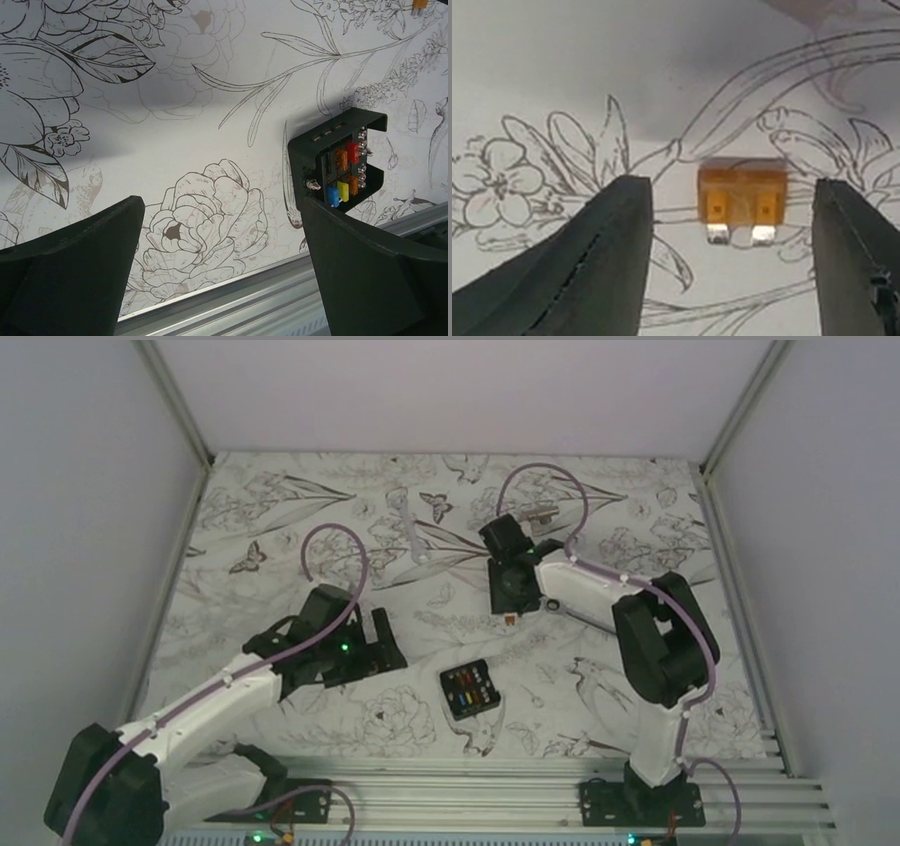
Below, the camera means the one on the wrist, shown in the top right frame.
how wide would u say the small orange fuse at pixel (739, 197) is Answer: Approx. 1.9 cm
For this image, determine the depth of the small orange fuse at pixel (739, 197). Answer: Approx. 16.5 cm
